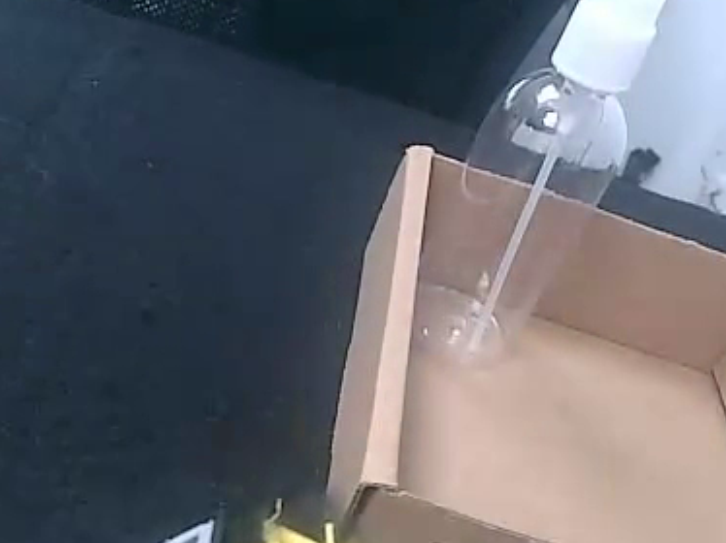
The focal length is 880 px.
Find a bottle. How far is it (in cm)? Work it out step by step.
Pixel: (554, 136)
Edge pixels: (497, 101), (617, 168)
Size in pixels = √((617 - 497)² + (168 - 101)²) = 137 px
Real size ≈ 4.1 cm
Distance = focal length × real size / size in pixels = 880 × 4.1 / 137 = 26.3 cm
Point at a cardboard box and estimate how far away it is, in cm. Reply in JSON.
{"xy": [618, 501], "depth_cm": 28.5}
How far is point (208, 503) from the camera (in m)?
0.245
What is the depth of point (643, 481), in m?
0.294
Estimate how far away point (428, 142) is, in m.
0.407
